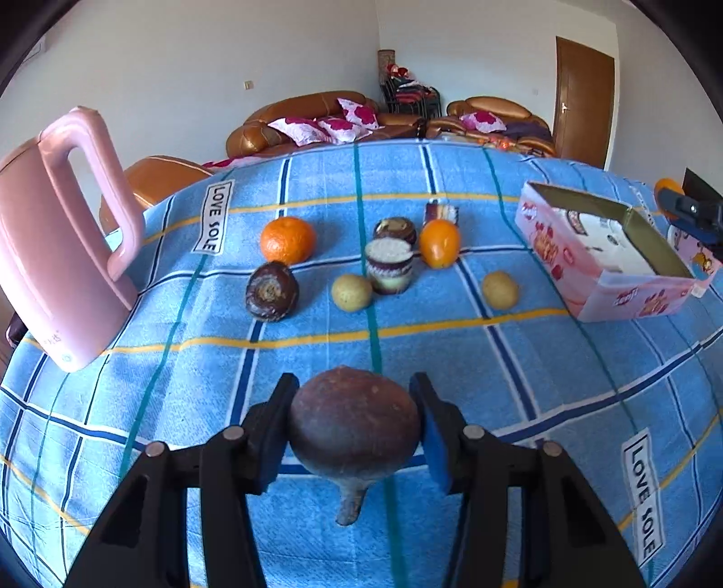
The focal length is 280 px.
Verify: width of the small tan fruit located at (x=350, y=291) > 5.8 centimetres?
No.
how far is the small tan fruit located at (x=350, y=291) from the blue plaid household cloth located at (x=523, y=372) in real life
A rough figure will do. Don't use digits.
Twelve centimetres.
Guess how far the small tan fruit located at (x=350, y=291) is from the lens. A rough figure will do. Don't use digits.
Eighteen centimetres.
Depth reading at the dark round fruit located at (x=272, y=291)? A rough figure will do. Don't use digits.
Eighteen centimetres.
